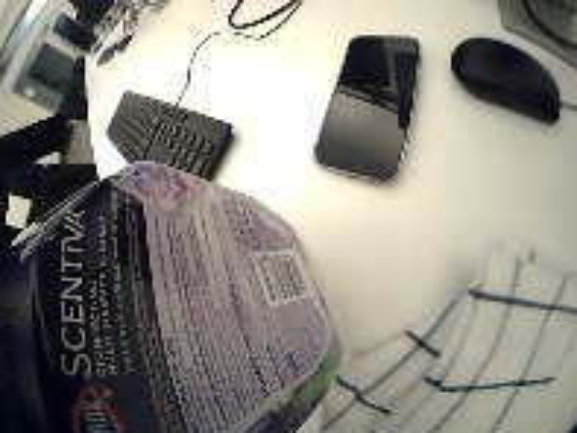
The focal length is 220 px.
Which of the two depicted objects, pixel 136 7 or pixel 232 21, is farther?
pixel 136 7

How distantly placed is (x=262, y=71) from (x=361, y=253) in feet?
0.816

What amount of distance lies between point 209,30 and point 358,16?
332 mm

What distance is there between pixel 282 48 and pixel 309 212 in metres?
0.229

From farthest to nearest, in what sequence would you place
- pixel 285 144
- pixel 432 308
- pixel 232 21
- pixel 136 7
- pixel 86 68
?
1. pixel 86 68
2. pixel 136 7
3. pixel 232 21
4. pixel 285 144
5. pixel 432 308

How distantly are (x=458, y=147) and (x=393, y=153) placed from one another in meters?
0.055

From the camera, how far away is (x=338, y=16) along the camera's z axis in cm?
21.4

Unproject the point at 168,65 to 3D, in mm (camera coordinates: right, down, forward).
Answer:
(-276, -342, 385)

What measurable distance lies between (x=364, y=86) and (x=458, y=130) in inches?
3.59

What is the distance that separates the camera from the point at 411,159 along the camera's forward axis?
0.529 ft

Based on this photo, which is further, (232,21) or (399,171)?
(232,21)

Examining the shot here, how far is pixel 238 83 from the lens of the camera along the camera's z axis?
0.263 m

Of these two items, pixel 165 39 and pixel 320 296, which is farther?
pixel 165 39

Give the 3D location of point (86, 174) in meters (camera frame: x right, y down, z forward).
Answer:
(-0.848, -0.142, 0.689)

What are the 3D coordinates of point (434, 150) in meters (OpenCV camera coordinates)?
(0.118, -0.047, 0.154)

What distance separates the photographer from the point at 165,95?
0.355 m

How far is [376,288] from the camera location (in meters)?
0.156

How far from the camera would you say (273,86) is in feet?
0.769

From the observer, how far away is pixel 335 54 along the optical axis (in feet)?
0.682

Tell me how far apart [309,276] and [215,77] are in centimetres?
31.8

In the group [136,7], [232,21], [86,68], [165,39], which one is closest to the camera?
[232,21]

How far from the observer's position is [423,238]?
0.148 meters

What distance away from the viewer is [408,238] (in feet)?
0.502
